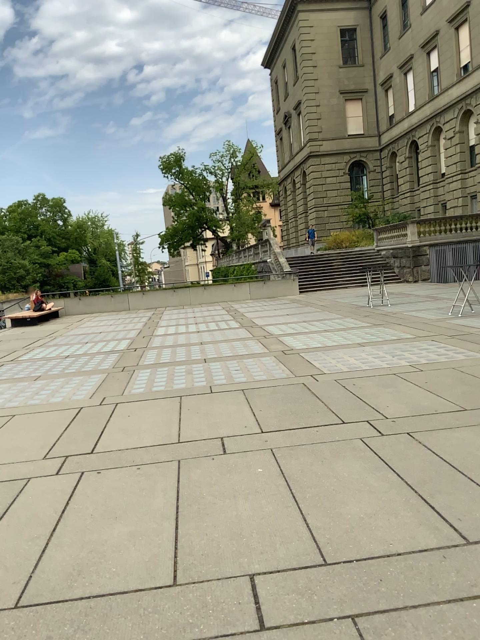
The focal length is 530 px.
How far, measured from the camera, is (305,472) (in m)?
3.73

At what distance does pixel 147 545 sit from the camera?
9.60 ft

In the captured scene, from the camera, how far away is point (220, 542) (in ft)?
9.47

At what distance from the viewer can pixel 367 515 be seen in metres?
3.06

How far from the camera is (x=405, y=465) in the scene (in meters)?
3.73

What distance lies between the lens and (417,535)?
2.80 m

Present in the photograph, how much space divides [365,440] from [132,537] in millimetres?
2060

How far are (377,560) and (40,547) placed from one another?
1.84 metres

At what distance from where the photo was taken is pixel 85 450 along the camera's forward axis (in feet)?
15.0

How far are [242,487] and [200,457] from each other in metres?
0.71

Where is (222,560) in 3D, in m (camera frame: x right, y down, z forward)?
(-0.09, 1.24, 2.72)

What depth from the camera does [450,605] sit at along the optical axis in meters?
2.24

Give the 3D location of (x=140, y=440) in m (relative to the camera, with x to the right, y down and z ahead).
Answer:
(-0.90, 1.09, 4.74)

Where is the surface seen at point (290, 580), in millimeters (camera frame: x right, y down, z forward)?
(231, 1233, 2504)

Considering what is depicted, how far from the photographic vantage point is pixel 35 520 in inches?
131
